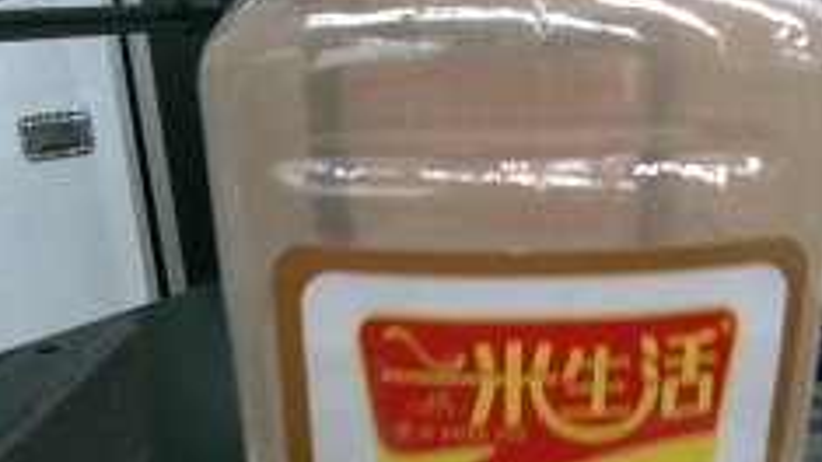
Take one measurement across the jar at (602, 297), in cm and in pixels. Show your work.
Actual size ≈ 6.6 cm
Opposite edges: (229, 297), (820, 297)
Size in pixels = 820 - 229 = 591 px
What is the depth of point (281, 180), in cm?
7.9
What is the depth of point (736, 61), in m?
0.074
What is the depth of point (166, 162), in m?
1.892
